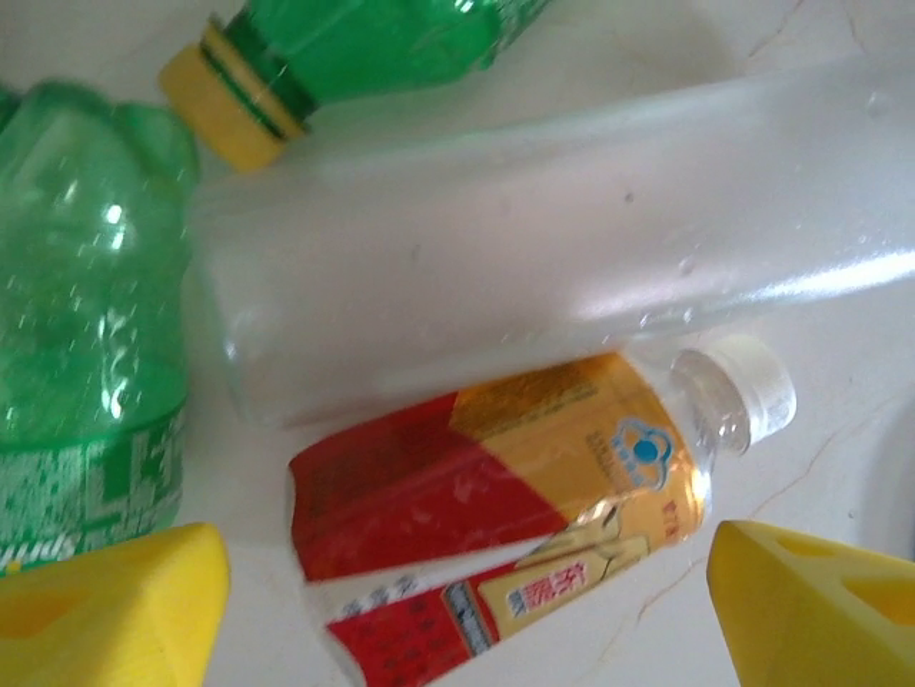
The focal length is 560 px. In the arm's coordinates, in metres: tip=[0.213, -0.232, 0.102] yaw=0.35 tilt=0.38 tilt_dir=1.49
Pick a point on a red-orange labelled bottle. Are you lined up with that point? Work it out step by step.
Red-orange labelled bottle: pixel (501, 531)
Spot straight below the gripper: (445, 489)
Error right in the image ~ 0.011 m
Error up in the image ~ -0.008 m
Image right, in the arm's axes = (cos(yaw), sin(yaw)) = (cos(0.35), sin(0.35)) = (0.939, 0.343)
Image up, in the arm's axes = (-sin(yaw), cos(yaw)) = (-0.343, 0.939)
Move = error right * image right + error up * image up = 0.011 * (0.939, 0.343) + (-0.008) * (-0.343, 0.939) = (0.013, -0.004) m
Target = tip + move = (0.213, -0.232) + (0.013, -0.004) = (0.226, -0.236) m
Distance to move = sqrt(0.013**2 + (-0.004)**2) = 0.014 m
Lined up (within 0.02 m)? 0.014 < 0.02, so yes
